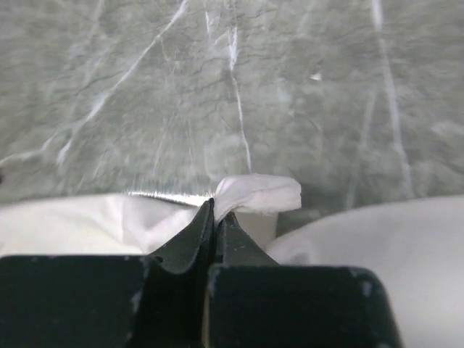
Query: How far do I shift left or right to line up with the white cloth at (409, 242)? A rough figure will do. Write numbers in words.
Result: Right: eleven centimetres
